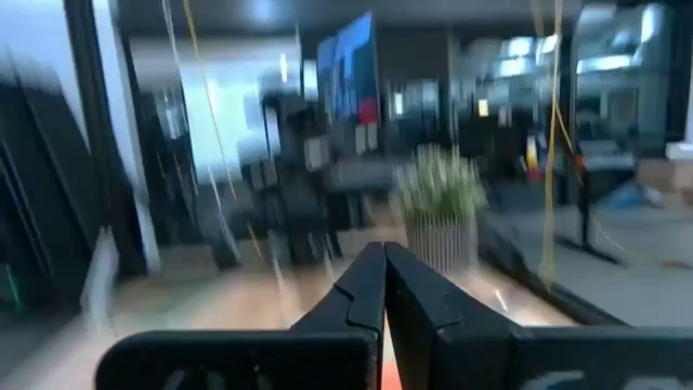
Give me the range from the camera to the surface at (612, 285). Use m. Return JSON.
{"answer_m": 2.87}

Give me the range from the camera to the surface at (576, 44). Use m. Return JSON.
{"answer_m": 3.51}

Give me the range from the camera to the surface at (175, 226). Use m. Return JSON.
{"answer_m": 0.84}

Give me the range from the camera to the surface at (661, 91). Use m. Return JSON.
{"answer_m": 3.57}

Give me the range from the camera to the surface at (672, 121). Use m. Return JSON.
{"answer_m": 3.62}

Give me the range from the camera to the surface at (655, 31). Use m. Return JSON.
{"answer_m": 3.49}

